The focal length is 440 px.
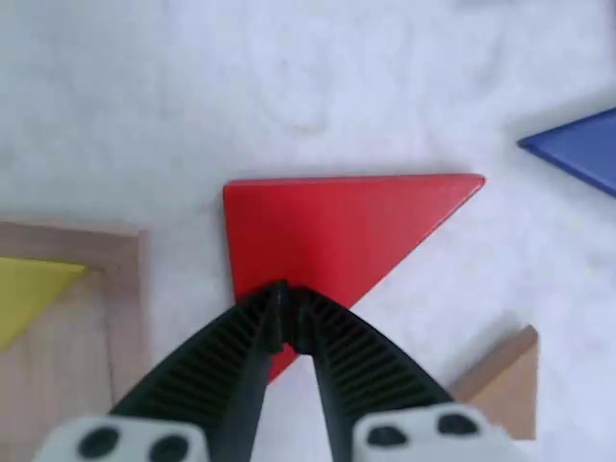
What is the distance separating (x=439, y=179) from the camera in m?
0.125

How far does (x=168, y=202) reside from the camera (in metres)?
0.139

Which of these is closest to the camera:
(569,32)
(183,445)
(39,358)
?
(183,445)

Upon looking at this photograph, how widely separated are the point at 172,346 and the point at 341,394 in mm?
87

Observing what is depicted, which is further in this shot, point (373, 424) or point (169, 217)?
point (169, 217)

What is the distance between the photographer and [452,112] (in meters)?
0.123

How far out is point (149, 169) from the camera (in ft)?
0.445

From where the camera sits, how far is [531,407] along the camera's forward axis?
14.8cm

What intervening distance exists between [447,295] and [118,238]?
0.349ft

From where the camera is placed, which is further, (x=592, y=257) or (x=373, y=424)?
(x=592, y=257)

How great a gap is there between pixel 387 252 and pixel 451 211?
0.87 inches

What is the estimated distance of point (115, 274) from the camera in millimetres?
141

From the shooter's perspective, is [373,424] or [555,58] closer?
[373,424]

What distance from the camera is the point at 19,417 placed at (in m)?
0.161

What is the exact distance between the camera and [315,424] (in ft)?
0.535

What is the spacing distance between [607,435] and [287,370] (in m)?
0.118

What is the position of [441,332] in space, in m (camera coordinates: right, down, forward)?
(0.047, 0.036, 0.148)

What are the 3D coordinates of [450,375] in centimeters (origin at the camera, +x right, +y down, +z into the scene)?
(5.2, 5.3, 15.3)

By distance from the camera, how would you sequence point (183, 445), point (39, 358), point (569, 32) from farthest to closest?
point (39, 358) > point (569, 32) > point (183, 445)

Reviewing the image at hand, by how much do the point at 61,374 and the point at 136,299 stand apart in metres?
0.042

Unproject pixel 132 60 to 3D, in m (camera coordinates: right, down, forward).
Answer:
(-0.049, -0.047, 0.126)

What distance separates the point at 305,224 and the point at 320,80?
0.041m

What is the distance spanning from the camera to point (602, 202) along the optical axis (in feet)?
0.424
